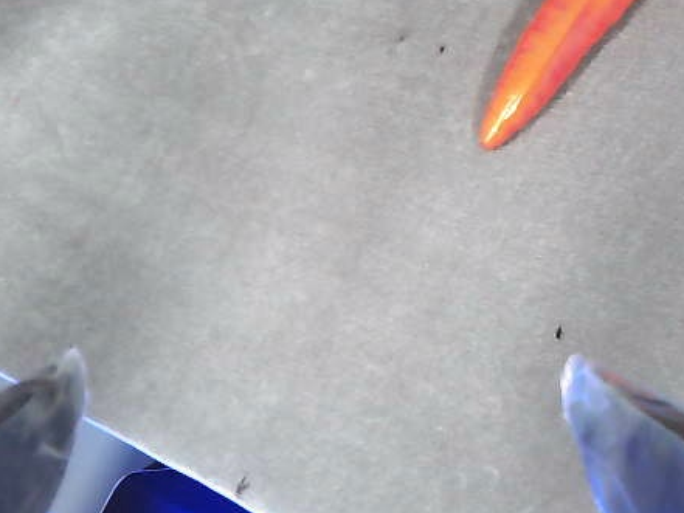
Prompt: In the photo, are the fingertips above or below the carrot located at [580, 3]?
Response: In the photo, the fingertips are below the carrot located at [580, 3].

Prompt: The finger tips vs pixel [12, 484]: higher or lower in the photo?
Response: The finger tips are higher in the photo.

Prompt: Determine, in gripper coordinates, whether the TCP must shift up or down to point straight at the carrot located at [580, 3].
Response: Shift up.

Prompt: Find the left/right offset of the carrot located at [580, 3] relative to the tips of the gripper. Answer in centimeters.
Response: It's 12.2 centimeters right.

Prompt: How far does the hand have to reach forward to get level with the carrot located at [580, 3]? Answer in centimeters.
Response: About 24.4 centimeters.

